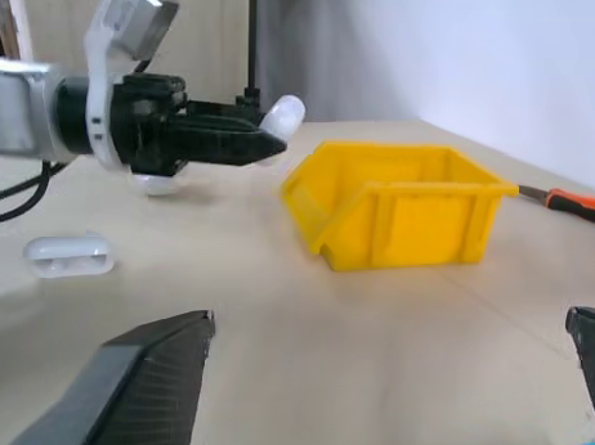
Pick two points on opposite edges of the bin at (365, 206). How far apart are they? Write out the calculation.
Real size ≈ 18.6 cm
Opposite edges: (287, 206), (497, 206)
Size in pixels = 497 - 287 = 210 px
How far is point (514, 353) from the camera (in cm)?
36.5
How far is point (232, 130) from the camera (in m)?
0.318
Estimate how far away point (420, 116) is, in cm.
101.0
